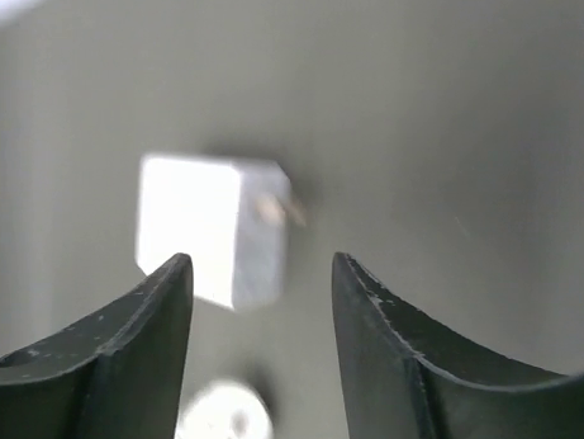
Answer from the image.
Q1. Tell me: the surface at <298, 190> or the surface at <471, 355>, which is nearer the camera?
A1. The surface at <471, 355>

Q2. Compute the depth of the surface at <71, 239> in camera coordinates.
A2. 31.6 cm

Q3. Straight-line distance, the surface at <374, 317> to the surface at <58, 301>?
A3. 29.2 cm

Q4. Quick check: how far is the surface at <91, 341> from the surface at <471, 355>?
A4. 6.1 cm

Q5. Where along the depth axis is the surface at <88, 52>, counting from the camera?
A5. 29.9 cm

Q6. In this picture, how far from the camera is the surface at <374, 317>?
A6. 9.6 cm

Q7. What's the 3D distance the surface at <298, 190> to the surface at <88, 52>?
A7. 18.5 cm

